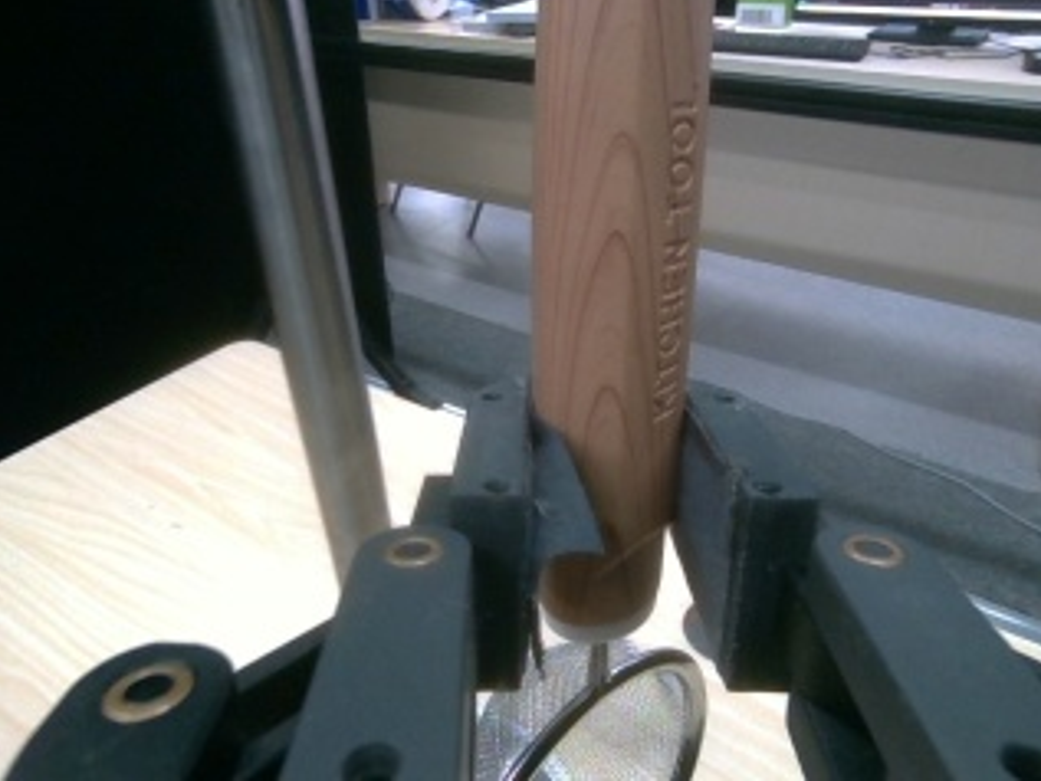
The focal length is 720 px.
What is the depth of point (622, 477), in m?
0.094
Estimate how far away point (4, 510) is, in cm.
51.4
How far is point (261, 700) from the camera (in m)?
0.064
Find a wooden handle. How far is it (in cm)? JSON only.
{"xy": [625, 41], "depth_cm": 7.6}
